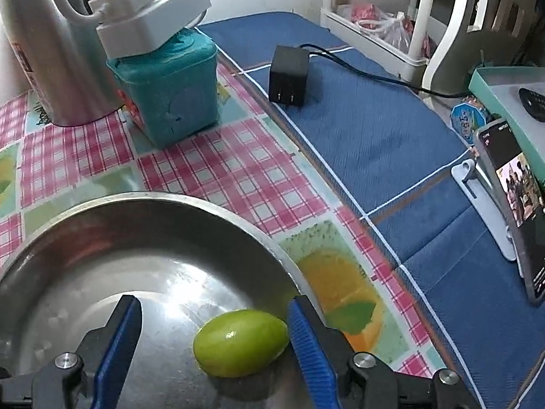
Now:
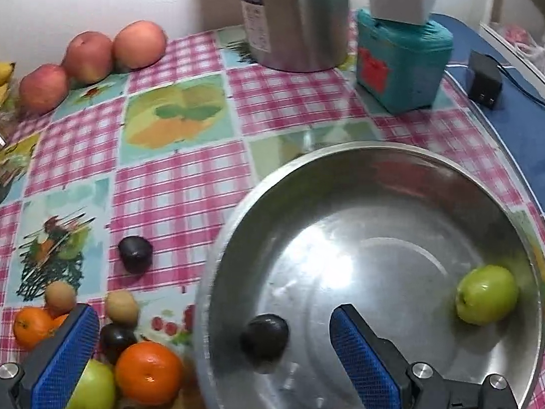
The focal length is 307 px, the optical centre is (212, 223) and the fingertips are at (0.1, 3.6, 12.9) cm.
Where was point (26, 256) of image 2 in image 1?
out of view
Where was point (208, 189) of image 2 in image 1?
out of view
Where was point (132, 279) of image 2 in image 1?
out of view
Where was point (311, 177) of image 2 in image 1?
[55, 244]
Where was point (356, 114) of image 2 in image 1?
[122, 159]
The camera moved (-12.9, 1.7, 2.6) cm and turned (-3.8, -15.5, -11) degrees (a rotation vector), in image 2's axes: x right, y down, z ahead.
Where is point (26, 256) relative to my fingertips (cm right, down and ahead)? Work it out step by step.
Match in image 1: out of view, so can't triangulate
Depth by eye ≈ 25.7 cm
Right of the camera ≈ -18.0 cm
Down from the camera ≈ 3.3 cm
From the fingertips = (right, down, depth) − fingertips = (-18.0, 3.3, 25.7) − (0.1, 3.6, 12.9) = (-18.1, -0.3, 12.8) cm
Would the fingertips close on that exact spot? no
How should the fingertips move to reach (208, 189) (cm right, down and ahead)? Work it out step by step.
Match in image 1: out of view, so can't triangulate
Depth by eye ≈ 24.5 cm
Right of the camera = (x − centre x) × depth / focal length = (208 − 212) × 24.5 / 307 = -0.3 cm
Down from the camera = (y − centre y) × depth / focal length = (189 − 223) × 24.5 / 307 = -2.7 cm
From the fingertips = (right, down, depth) − fingertips = (-0.3, -2.7, 24.5) − (0.1, 3.6, 12.9) = (-0.4, -6.3, 11.6) cm
Would the fingertips close on that exact spot? no
